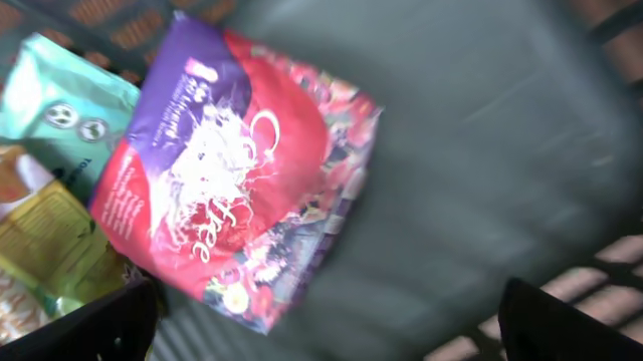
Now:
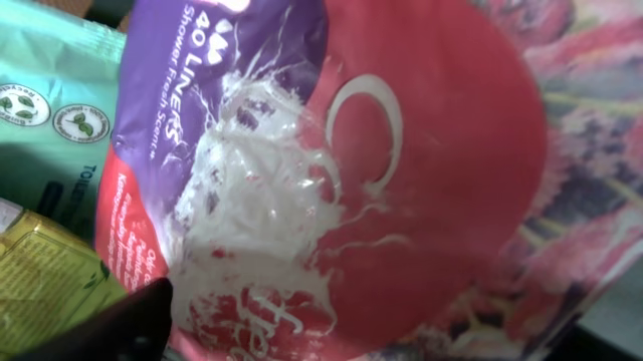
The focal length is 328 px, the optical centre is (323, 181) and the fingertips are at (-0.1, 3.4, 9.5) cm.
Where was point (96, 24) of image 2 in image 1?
[114, 75]
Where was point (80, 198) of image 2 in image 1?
[72, 182]
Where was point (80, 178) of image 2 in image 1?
[78, 167]
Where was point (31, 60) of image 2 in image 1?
[77, 90]
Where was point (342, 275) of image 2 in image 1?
[255, 191]
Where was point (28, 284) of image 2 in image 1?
[46, 227]
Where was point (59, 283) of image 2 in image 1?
[64, 230]
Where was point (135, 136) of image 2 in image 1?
[142, 135]
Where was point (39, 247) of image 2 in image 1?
[57, 203]
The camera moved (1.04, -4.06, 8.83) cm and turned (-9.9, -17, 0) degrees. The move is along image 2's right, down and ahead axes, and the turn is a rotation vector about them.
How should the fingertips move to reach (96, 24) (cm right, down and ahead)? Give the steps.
In image 1: (114, 75)
Lens distortion: small
With the camera's turn undone = (114, 75) rotated by (9.9, 17, 0) degrees = (223, 27)
Parallax in x = 223 - 96 = 127 px
Pixels from centre = 223 - 323 = -100 px
Depth = (focal length * move right - pixels from centre * move ahead) / parallax = (328 * 1.04 - (-100) * 8.83) / 127 = (341.12 - (-883)) / 127 = 1224.12 / 127 = 9.6 cm
Right of the camera = (x - centre x) * depth / focal length = (96 - 323) * 9.6 / 328 = -6.6 cm
Down from the camera = (y - centre y) * depth / focal length = (24 - 181) * 9.6 / 328 = -4.6 cm
Offset = (right, down, depth) - fingertips = (-6.6, -4.6, 9.6) - (-0.1, 3.4, 9.5) = (-6.5, -8.0, 0.1) cm
Between the fingers? no
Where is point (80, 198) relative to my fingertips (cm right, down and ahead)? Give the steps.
In image 1: (72, 182)
Lens distortion: small
With the camera's turn undone = (72, 182) rotated by (9.9, 17, 0) degrees = (199, 129)
Parallax in x = 199 - 80 = 119 px
Pixels from centre = 199 - 323 = -124 px
Depth = (focal length * move right - pixels from centre * move ahead) / parallax = (328 * 1.04 - (-124) * 8.83) / 119 = (341.12 - (-1094.92)) / 119 = 1436.04 / 119 = 12.1 cm
Right of the camera = (x - centre x) * depth / focal length = (80 - 323) * 12.1 / 328 = -9.0 cm
Down from the camera = (y - centre y) * depth / focal length = (198 - 181) * 12.1 / 328 = 0.6 cm
Offset = (right, down, depth) - fingertips = (-9.0, 0.6, 12.1) - (-0.1, 3.4, 9.5) = (-8.9, -2.8, 2.6) cm
Between the fingers? no
